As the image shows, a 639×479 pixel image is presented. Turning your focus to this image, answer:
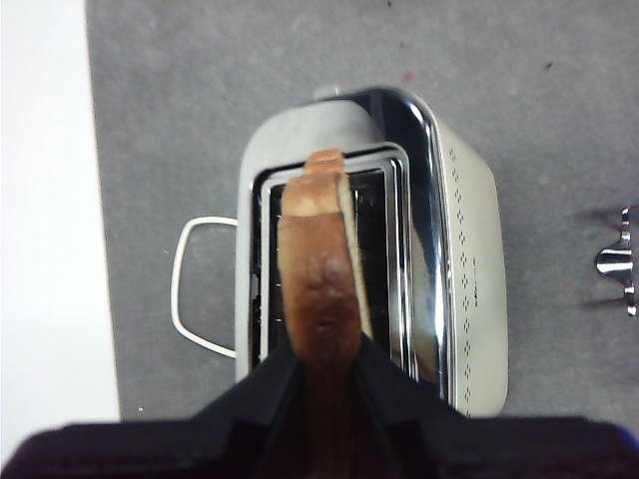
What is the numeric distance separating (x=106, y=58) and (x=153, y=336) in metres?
0.476

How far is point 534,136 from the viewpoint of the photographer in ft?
1.314

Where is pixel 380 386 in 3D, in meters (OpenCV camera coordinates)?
(0.011, 0.029, 0.089)

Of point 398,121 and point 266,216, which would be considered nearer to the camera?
point 398,121

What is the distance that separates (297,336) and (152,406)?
0.618 metres

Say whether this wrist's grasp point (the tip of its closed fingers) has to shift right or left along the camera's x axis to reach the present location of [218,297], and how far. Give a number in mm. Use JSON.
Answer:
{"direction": "left", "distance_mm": 141}

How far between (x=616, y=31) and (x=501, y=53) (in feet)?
0.298

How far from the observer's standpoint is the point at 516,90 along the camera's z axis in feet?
1.350

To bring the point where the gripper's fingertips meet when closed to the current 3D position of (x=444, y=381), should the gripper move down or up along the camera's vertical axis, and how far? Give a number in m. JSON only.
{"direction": "down", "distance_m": 0.051}

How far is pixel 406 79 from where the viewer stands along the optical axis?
1.540 ft

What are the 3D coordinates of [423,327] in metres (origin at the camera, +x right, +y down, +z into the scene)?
(0.054, 0.049, 0.254)

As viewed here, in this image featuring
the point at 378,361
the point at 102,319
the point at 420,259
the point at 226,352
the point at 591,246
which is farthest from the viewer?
the point at 102,319

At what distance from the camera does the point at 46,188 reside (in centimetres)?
79.9

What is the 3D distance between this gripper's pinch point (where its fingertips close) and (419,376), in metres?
0.139

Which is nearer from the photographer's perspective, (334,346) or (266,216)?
(334,346)

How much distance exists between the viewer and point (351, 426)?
10.4cm

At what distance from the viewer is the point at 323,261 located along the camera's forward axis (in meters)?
0.101

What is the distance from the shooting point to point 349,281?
0.102 meters

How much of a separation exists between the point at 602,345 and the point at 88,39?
89.0 cm

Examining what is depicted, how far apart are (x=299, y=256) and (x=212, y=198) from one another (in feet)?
1.744

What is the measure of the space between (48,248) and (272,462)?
84.3 centimetres

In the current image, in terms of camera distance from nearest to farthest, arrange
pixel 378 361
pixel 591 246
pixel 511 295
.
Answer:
pixel 378 361 → pixel 591 246 → pixel 511 295

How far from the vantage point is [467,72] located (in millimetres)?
437

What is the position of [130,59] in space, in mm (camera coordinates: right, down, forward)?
(-315, -290, 731)

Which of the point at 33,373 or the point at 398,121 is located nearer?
the point at 398,121

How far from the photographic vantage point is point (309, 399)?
0.340 ft

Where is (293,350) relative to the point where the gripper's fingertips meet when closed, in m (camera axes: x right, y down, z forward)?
(-0.008, -0.001, -0.027)
